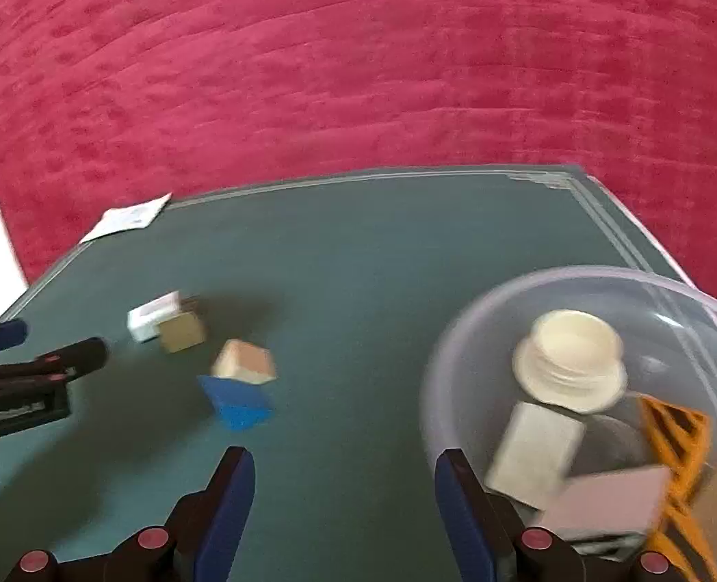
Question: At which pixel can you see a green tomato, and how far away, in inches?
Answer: The camera can't see the green tomato from here.

Question: Where in the image can you see a pale block?
Answer: (534, 455)

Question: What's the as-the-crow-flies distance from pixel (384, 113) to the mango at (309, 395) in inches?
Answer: I don't see a mango.

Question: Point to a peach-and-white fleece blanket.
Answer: I don't see any peach-and-white fleece blanket in this image.

